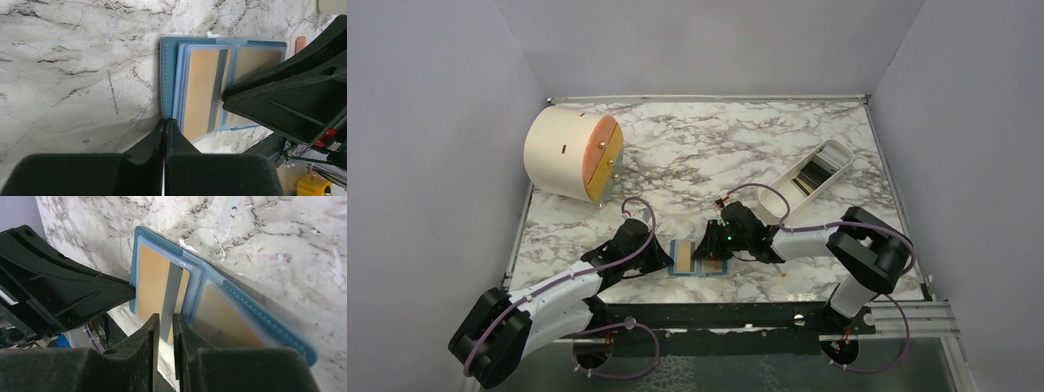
- Compared with the jaws, is the dark-striped card at pixel (153, 284) on the left or the right?
- Left, no doubt.
- How far must the end effector move forward until its tips are level with the dark-striped card at pixel (153, 284), in inches?
- Something like 1.1 inches.
